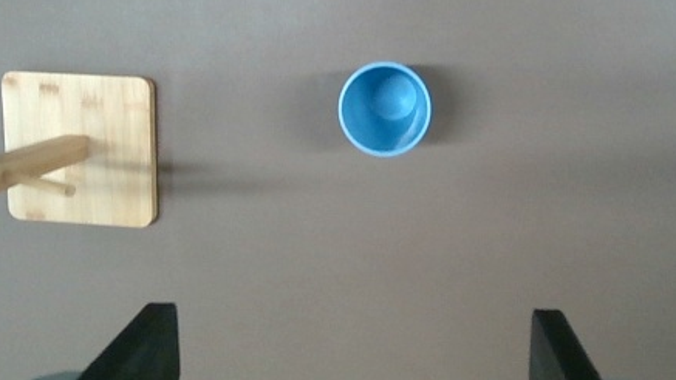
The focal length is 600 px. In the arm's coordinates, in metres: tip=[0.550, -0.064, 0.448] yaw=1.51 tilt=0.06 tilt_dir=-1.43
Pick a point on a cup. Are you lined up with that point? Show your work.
Cup: pixel (385, 108)
Going straight down, the gripper lands at: (408, 142)
Offset right in the picture ≈ -0.026 m
Offset up in the picture ≈ 0.024 m
Picture right, in the arm's axes = (cos(yaw), sin(yaw)) = (cos(1.51), sin(1.51)) = (0.061, 0.998)
Picture up, in the arm's axes = (-sin(yaw), cos(yaw)) = (-0.998, 0.061)
Move = offset right * picture right + offset up * picture up = -0.026 * (0.061, 0.998) + 0.024 * (-0.998, 0.061) = (-0.026, -0.024) m
Target = tip + move = (0.550, -0.064) + (-0.026, -0.024) = (0.524, -0.088) m
Length of the move = sqrt((-0.026)^2 + (-0.024)^2) = 0.035 m
Lined up (within 0.02 m)? 0.035 >= 0.02, so no
